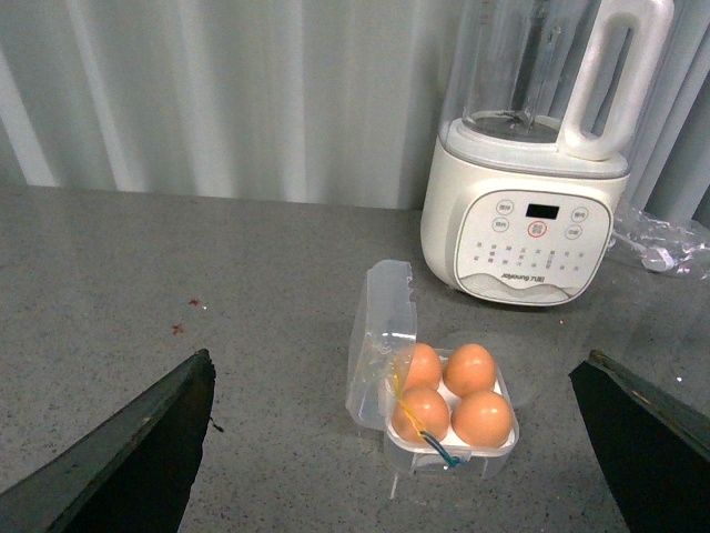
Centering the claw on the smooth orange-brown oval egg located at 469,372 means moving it 8.2 centimeters to the right and 17.3 centimeters down.
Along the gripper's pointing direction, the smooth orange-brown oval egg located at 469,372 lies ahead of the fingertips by 18.6 centimeters.
